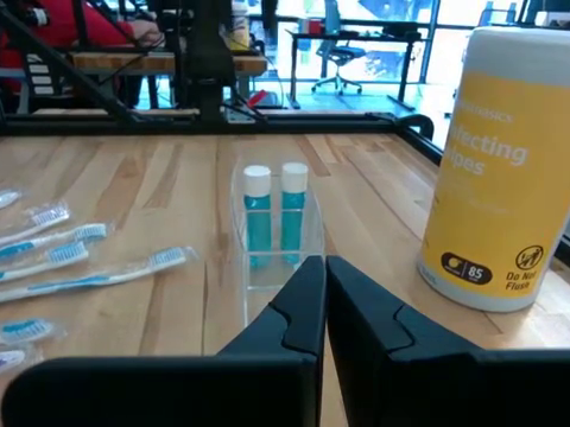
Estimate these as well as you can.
If the gripper visits the small blue bottle at column 255, row 172 and then comes home, is the outward part of the trip rightward as seen from the wrist camera?
=> no
Scanning upward from the bottom edge of the image, which of the white cap at column 295, row 170 or the toothbrush at column 26, row 331 do you hit first?
=> the toothbrush
To nest the toothbrush at column 26, row 331 onto the small blue bottle at column 255, row 172, which horizontal direction must the toothbrush at column 26, row 331 move as the camera sees it: left or right?
=> right
From the camera's viewpoint, should the white cap at column 295, row 170 be moved left or right to close the sideways gap to the toothbrush at column 26, row 331?
=> left
